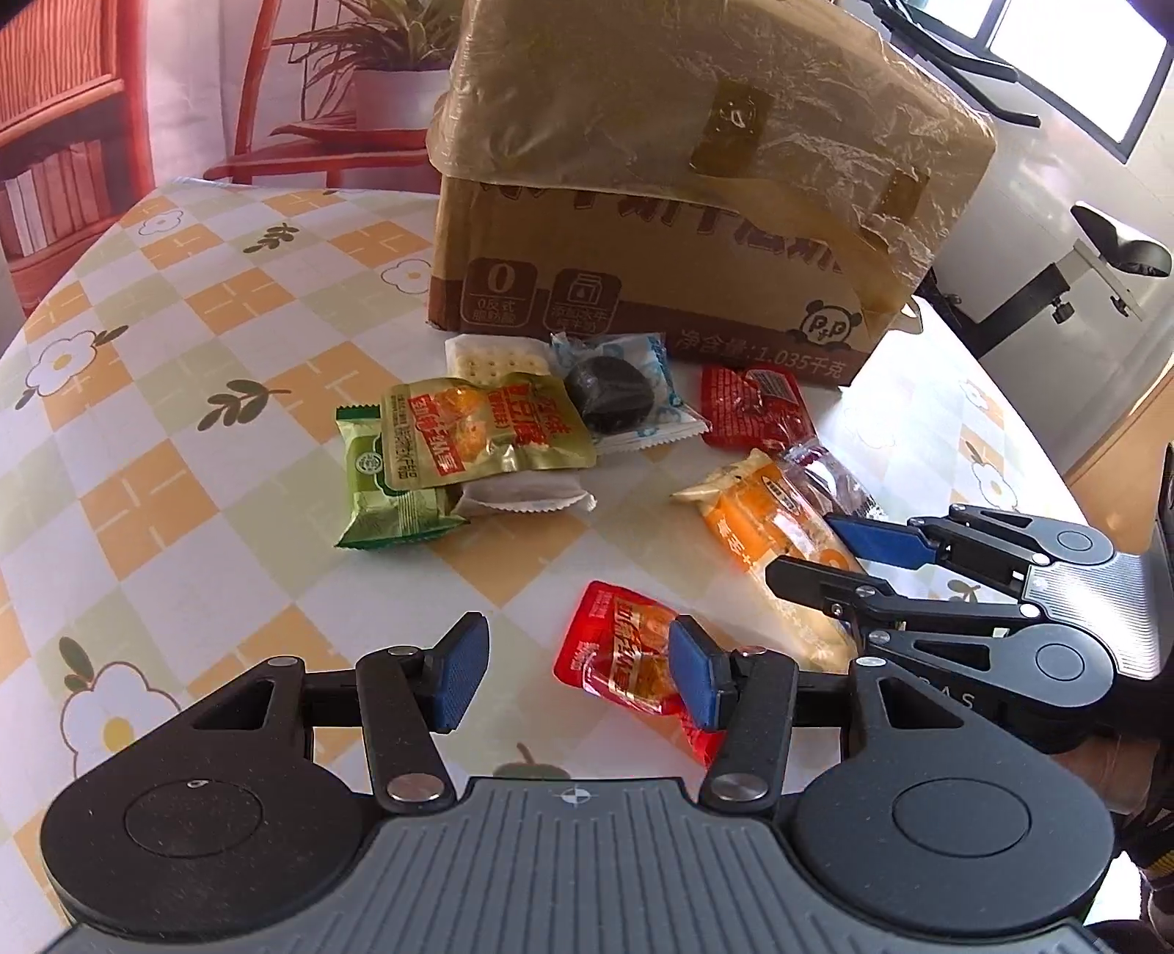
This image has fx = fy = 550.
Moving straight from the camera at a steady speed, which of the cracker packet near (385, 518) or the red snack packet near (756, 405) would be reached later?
the red snack packet

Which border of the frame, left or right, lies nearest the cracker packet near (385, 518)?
left

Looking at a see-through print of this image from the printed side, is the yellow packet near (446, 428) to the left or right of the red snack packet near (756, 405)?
left

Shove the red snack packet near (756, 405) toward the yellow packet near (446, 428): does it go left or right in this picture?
left

